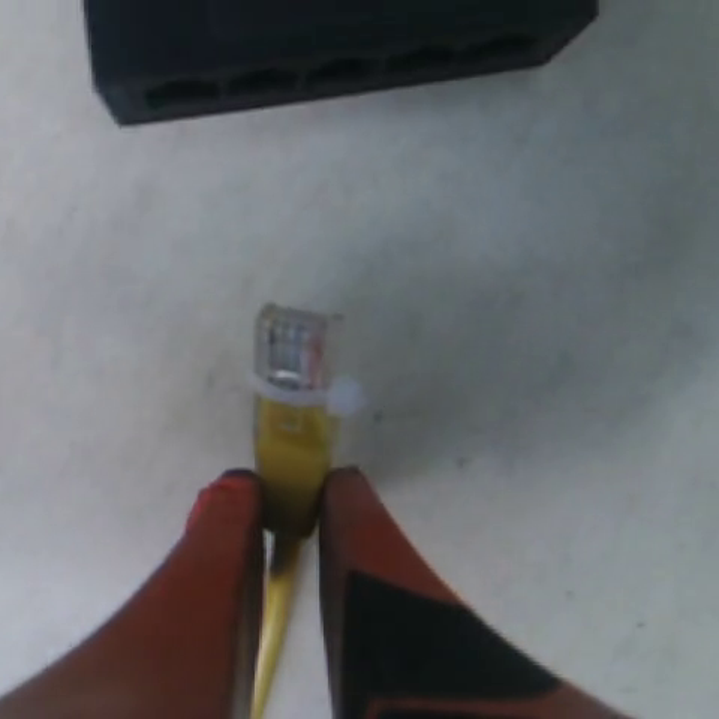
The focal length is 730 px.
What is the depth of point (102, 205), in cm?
14.2
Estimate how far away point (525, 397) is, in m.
0.146
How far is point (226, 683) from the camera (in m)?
0.065
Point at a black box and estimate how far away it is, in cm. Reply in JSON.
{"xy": [170, 59], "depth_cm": 11.9}
